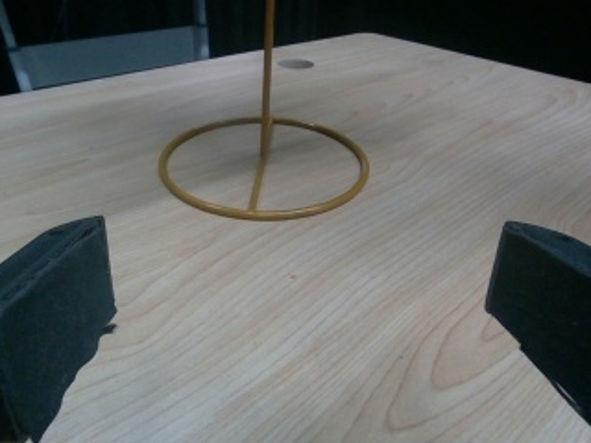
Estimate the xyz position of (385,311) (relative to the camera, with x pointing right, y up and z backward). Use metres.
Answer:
(0.043, -0.044, -0.199)

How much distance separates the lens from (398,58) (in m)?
0.595

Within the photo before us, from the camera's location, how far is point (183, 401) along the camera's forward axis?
15.3cm

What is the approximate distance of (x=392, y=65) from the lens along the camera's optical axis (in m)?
0.558

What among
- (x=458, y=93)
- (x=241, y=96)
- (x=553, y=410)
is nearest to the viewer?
(x=553, y=410)

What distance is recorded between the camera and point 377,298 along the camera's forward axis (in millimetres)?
205

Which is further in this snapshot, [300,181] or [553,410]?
[300,181]

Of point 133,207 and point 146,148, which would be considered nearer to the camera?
point 133,207

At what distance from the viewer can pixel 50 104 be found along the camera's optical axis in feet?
1.277

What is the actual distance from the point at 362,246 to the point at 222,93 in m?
0.280

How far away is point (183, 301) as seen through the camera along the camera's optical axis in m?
0.194

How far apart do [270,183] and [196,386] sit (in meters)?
0.162

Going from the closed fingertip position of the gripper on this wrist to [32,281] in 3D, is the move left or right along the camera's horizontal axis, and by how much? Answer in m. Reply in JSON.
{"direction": "left", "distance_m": 0.043}

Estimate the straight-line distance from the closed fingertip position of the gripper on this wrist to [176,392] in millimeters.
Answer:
88

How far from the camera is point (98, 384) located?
0.508 ft

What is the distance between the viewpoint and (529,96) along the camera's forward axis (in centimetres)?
47.8

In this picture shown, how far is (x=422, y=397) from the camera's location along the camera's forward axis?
163 mm

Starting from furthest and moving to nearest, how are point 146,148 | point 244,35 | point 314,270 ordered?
point 244,35 > point 146,148 > point 314,270

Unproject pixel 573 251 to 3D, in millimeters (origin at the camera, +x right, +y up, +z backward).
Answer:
(51, -6, -78)

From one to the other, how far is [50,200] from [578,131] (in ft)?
1.509

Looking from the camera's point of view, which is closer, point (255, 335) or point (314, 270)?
point (255, 335)

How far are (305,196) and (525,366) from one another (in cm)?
15.6

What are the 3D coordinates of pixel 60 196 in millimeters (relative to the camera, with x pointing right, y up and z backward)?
(-160, 17, -260)

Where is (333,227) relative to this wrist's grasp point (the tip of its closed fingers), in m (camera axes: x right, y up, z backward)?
(0.023, 0.004, -0.137)

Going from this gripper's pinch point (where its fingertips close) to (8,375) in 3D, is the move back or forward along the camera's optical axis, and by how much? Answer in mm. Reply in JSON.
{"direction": "back", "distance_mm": 59}

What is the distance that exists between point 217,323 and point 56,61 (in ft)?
5.428

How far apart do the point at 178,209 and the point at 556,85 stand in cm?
50.2
